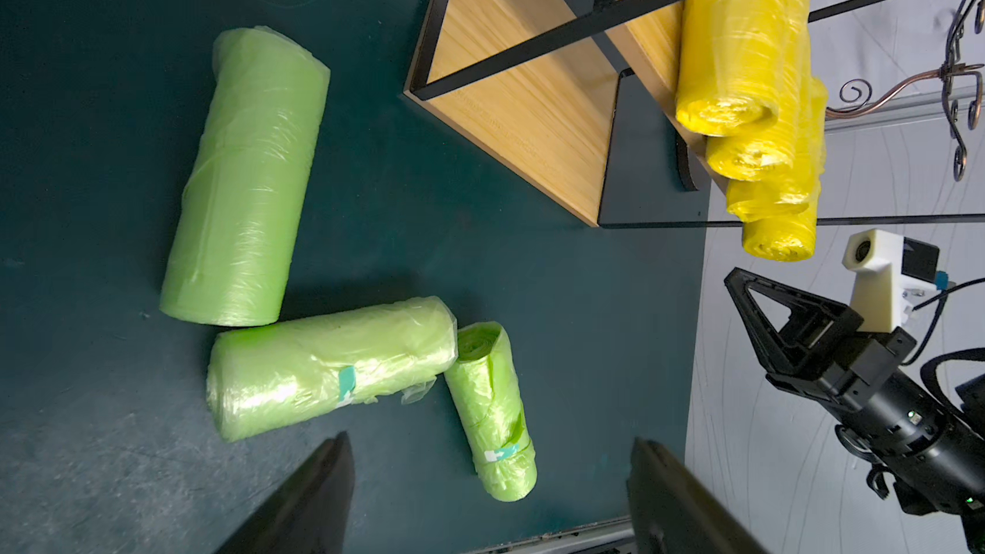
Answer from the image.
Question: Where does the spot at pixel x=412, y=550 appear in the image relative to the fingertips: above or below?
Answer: below

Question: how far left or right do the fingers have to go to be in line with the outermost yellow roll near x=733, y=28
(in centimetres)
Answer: 12.3 cm right

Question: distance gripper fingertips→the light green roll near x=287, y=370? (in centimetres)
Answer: 14.9 cm

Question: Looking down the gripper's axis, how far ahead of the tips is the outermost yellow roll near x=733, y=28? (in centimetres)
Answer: 16.2 cm

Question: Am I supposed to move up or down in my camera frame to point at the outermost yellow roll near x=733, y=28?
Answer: up

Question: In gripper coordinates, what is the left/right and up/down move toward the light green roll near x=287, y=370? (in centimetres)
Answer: 10.5 cm left and 5.7 cm down

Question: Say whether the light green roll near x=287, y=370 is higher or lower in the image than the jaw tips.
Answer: higher

